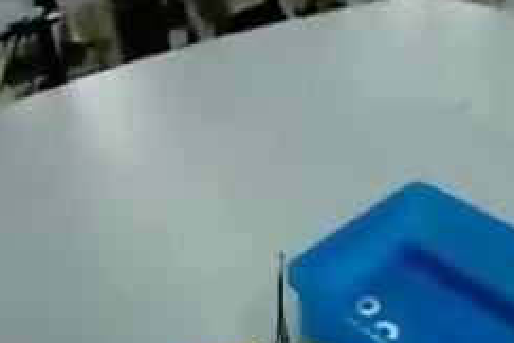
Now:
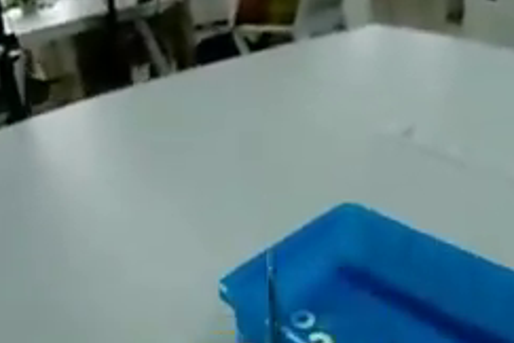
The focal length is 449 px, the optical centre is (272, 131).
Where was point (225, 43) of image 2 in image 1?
[267, 8]
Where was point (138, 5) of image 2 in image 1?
out of view
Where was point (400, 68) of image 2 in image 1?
[452, 40]
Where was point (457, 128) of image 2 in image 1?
out of view
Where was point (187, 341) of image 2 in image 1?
[242, 328]
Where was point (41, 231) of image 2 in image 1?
[81, 203]
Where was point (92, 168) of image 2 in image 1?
[135, 135]
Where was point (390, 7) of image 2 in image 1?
out of view
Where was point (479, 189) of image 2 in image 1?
out of view
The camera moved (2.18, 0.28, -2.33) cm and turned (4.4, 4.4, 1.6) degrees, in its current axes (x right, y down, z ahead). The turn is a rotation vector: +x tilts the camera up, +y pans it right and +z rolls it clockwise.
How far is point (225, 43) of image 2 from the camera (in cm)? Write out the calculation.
In image 1: (267, 8)
Lens distortion: small
Without the rotation = (267, 8) rotated by (-4.4, -4.4, -1.6) degrees = (230, 45)
Shift in x = 230 − 225 = 5 px, too small to triangulate
Estimated depth ≈ 197.2 cm
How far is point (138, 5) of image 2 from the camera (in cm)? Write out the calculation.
In image 1: out of view, so can't triangulate
Estimated depth ≈ 209.2 cm
